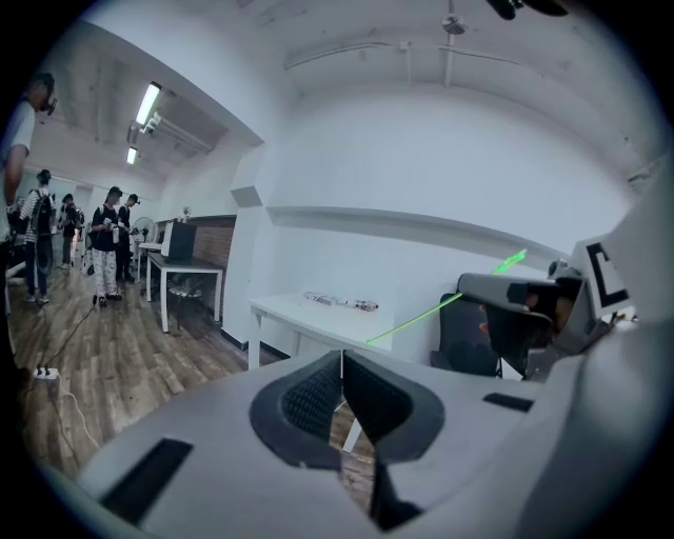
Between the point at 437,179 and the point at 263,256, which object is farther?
the point at 263,256

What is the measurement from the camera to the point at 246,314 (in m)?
1.428

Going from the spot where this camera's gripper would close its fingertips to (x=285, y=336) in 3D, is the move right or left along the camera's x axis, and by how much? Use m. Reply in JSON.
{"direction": "left", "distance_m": 0.515}

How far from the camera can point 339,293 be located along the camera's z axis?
50.59 inches

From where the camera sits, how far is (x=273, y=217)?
153.4 centimetres

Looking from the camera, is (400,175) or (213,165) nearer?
(400,175)

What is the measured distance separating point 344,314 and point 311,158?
4.473ft

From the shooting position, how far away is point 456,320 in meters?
0.814

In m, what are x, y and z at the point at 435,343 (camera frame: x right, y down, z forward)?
(0.718, 0.557, 1.002)

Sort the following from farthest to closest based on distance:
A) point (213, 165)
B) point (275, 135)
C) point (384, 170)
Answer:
1. point (213, 165)
2. point (275, 135)
3. point (384, 170)

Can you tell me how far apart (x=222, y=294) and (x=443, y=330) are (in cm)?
247.7

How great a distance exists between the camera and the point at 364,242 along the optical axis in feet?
4.045

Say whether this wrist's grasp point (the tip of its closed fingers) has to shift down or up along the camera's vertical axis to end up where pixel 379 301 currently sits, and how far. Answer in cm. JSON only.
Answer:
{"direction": "down", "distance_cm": 20.0}

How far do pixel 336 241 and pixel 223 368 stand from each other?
149.8 cm

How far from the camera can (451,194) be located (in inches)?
34.84

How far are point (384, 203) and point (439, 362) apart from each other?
3.278 feet

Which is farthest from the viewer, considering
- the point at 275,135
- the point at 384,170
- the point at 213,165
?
the point at 213,165

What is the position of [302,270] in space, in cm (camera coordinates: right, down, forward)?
(-31.9, 1.5, 141.4)

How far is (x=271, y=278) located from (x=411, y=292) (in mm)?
1295

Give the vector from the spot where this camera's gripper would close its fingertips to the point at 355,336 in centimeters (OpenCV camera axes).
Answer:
(7.0, 25.2, 56.7)

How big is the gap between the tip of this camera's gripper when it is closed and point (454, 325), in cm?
103.6

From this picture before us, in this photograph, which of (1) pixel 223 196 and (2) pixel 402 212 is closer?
(2) pixel 402 212

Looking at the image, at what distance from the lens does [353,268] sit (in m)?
1.256

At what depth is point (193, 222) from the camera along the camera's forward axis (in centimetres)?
238.1

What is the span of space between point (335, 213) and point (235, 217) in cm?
146.3

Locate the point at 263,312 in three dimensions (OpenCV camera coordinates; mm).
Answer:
(-412, 244, 820)

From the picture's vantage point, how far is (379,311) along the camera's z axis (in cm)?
116.2
